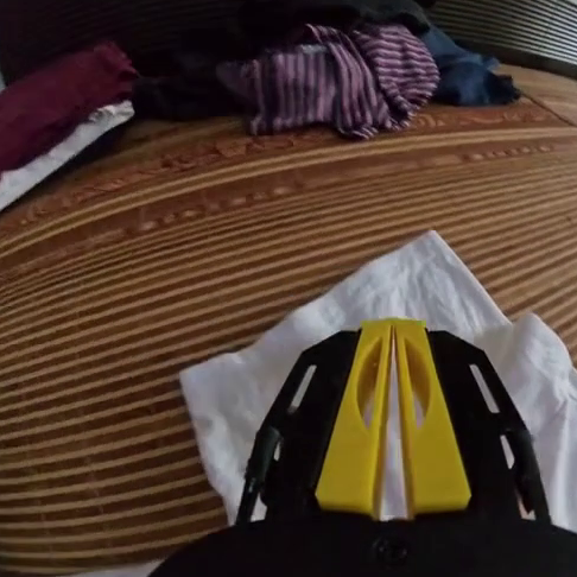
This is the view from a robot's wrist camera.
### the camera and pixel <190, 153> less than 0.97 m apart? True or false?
True.

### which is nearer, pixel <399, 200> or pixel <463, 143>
Pixel <399, 200>.

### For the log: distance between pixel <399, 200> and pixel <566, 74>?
Approx. 1.321 m.

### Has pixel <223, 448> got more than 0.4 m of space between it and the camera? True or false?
False.

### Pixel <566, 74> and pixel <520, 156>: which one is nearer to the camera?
Pixel <520, 156>.

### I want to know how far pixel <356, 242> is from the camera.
Approx. 0.321 m.

